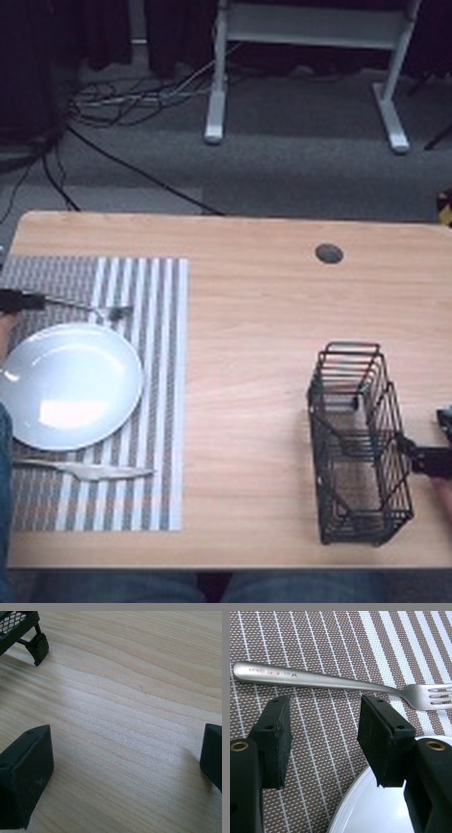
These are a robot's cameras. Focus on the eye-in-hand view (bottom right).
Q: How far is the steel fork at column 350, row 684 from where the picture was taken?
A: The camera is 6.2 in from the steel fork at column 350, row 684.
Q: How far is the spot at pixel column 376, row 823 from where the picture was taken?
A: The camera is 5.6 in from the spot at pixel column 376, row 823.
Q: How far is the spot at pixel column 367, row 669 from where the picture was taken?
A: The camera is 6.9 in from the spot at pixel column 367, row 669.
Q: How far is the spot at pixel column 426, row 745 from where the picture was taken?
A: The camera is 3.2 in from the spot at pixel column 426, row 745.
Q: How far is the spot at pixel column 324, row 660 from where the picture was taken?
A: The camera is 6.3 in from the spot at pixel column 324, row 660.
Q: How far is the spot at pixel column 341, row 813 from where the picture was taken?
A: The camera is 4.6 in from the spot at pixel column 341, row 813.
